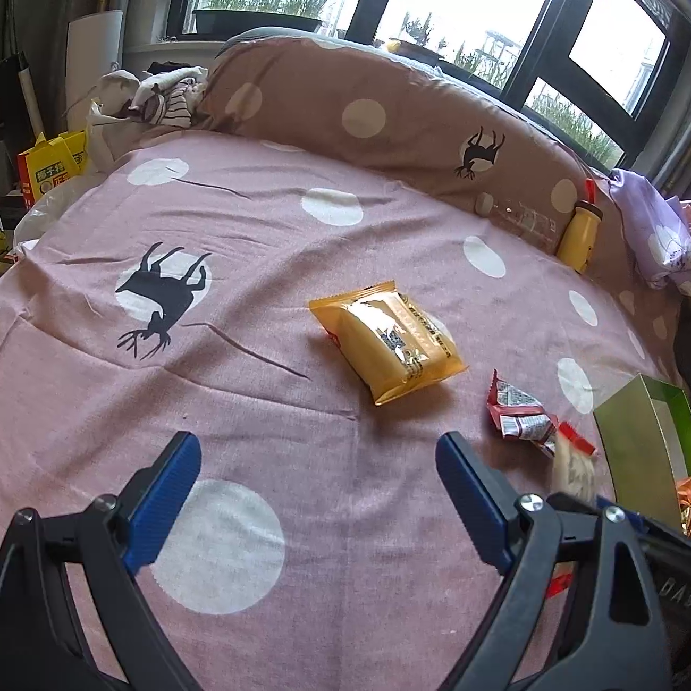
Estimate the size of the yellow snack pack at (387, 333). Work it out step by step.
Actual size ~ 7.9 cm
Edge pixels: (357, 290), (424, 386)
Apparent size = sqrt((424 - 357)**2 + (386 - 290)**2) = 117 px
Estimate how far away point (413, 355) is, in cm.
19.5
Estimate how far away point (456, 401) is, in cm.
21.8
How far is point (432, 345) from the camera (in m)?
0.21
